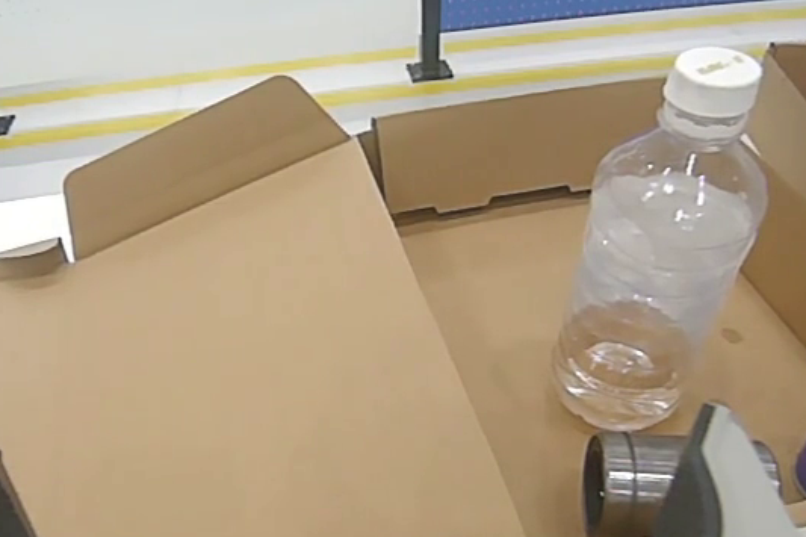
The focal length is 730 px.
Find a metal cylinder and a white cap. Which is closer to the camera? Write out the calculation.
Metal cylinder: pixel (626, 469), depth ≈ 29.7 cm
White cap: pixel (714, 80), depth ≈ 24.6 cm
Depths: 24.6 < 29.7
Closer to the camera: white cap
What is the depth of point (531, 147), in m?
0.480
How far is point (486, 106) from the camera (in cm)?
46.4
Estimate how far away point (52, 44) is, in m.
2.191
